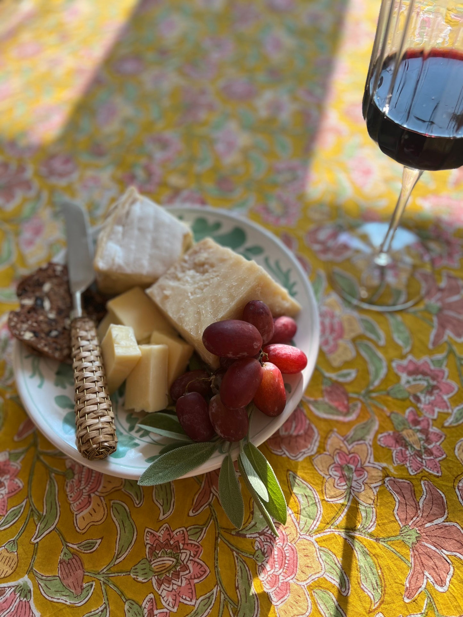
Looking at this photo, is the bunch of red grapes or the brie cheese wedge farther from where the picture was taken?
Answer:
brie cheese wedge
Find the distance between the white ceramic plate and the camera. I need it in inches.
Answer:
15.5
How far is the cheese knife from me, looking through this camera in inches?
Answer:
16.3
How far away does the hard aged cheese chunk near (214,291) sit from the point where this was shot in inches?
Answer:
16.6
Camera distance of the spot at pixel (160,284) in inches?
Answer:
17.3
